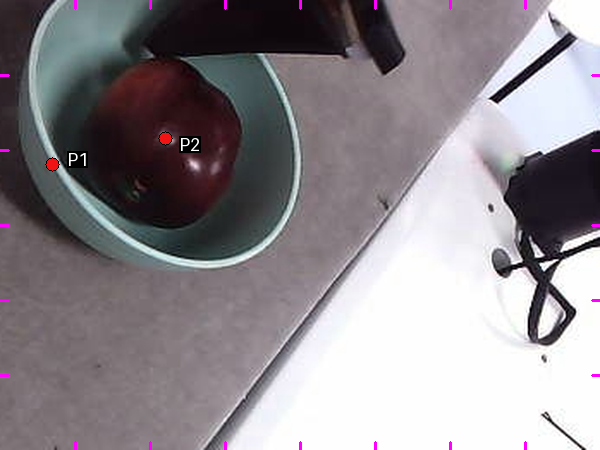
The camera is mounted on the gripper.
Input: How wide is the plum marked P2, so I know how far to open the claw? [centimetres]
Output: 6 centimeters
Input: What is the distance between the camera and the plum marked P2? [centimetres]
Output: 30 centimeters
